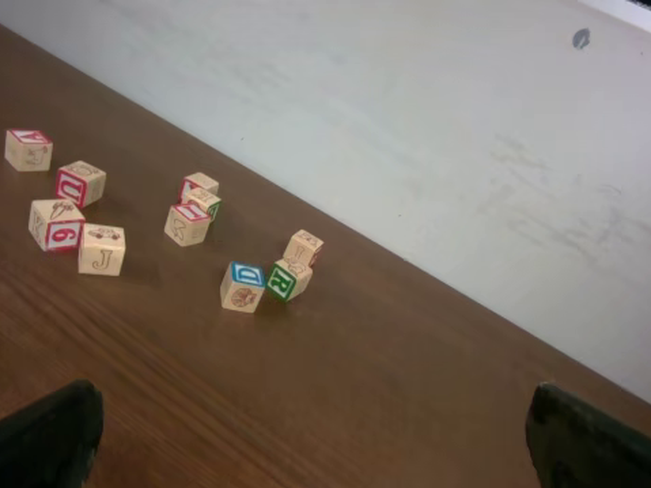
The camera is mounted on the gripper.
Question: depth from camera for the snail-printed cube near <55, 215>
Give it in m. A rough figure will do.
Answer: 0.35m

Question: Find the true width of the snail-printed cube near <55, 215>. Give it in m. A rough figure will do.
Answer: 0.04m

